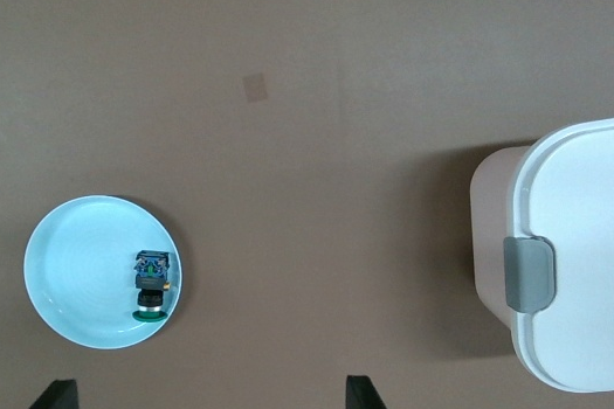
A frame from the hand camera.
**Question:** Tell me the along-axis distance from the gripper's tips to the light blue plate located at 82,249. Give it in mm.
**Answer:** 375mm

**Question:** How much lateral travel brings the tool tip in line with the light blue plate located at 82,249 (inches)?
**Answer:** left by 7.2in

